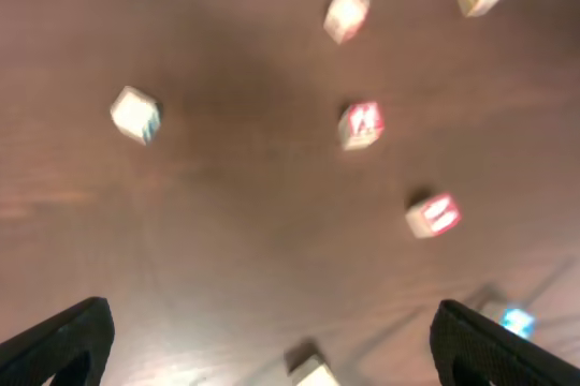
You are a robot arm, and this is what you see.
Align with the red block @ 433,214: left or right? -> right
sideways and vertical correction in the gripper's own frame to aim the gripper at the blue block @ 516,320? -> right 23.7 centimeters / down 18.2 centimeters
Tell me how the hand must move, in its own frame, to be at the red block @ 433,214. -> right 15.8 centimeters / down 9.3 centimeters / forward 22.0 centimeters
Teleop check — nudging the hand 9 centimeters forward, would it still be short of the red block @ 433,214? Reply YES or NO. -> YES
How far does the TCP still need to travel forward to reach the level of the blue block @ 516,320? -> 17.3 centimeters
